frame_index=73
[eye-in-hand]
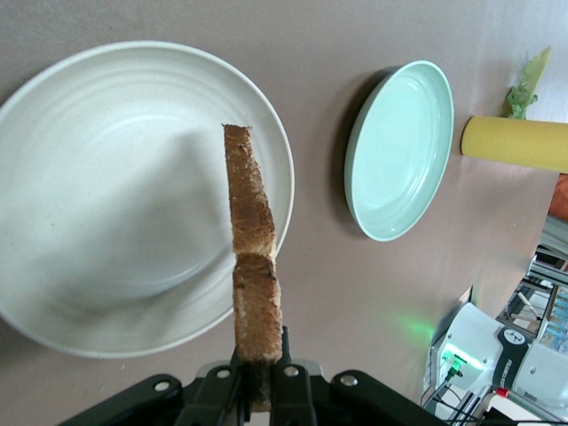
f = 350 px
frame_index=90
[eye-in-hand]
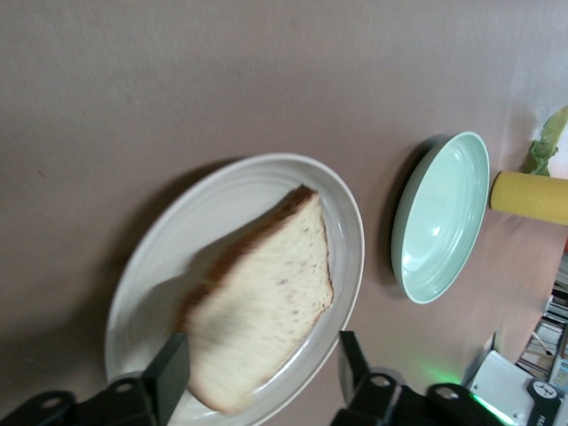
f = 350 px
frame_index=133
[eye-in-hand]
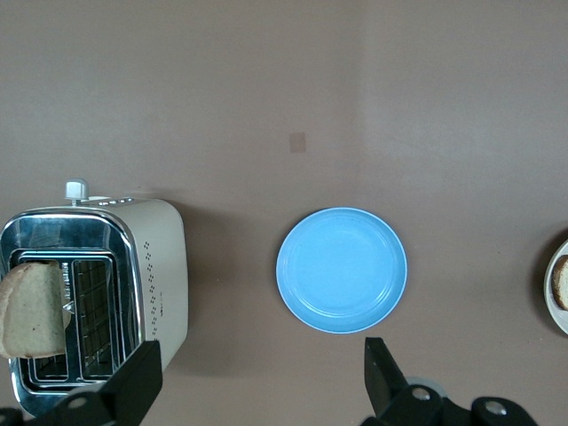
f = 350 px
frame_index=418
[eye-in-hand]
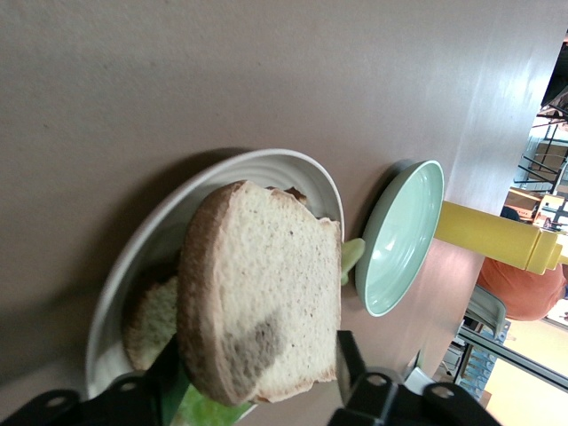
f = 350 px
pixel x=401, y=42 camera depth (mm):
308
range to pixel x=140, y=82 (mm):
153
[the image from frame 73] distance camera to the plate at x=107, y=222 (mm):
206
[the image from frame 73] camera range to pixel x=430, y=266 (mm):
595
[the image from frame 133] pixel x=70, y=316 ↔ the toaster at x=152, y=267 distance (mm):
97
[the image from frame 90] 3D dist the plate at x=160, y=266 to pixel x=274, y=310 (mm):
84
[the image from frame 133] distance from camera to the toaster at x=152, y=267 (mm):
406
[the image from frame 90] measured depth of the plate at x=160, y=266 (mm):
186
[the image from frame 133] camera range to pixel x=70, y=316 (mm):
372
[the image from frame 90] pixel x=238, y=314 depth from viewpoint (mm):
215
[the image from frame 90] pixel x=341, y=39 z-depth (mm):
245
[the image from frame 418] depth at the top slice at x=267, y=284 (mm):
155
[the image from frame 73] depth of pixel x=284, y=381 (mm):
112
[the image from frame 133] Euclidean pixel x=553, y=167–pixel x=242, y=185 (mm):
475
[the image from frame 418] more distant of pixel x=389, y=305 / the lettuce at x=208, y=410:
pixel x=389, y=305
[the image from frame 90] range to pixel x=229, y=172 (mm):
184
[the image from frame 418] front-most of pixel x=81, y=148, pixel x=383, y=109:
pixel x=81, y=148
